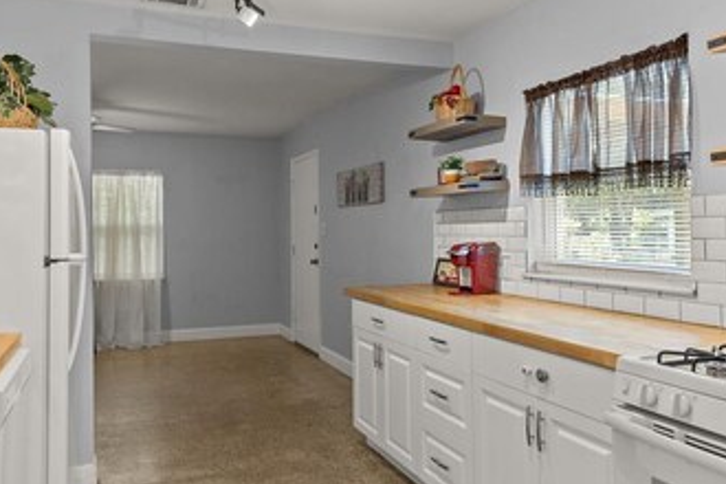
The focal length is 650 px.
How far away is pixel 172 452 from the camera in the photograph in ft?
12.2

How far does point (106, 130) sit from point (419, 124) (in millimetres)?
3870

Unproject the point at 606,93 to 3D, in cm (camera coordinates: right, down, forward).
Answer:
(106, -66, 295)

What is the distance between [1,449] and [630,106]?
2.61m

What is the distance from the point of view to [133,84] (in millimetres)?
4758

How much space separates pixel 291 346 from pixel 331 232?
151 centimetres

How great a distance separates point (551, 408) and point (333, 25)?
8.20 ft

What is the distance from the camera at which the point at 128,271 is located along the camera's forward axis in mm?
6761

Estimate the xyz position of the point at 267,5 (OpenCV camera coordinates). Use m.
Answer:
(-0.51, -1.25, 3.35)

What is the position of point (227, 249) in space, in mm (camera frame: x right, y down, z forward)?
(-1574, 82, 7368)

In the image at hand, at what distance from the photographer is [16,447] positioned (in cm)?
203

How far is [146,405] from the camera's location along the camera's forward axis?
4621 mm

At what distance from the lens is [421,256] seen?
4.49 metres

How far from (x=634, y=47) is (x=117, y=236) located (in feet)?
17.9

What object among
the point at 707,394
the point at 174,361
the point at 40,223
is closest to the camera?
the point at 707,394

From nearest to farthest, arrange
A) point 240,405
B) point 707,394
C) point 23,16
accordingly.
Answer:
point 707,394 → point 23,16 → point 240,405

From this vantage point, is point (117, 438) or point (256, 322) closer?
point (117, 438)

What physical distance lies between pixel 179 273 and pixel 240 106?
2.36 metres

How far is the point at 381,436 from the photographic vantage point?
11.5 ft

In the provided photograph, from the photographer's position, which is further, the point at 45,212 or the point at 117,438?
the point at 117,438

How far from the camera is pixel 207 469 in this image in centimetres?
345

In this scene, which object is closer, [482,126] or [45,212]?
[45,212]

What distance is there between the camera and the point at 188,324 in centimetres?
720
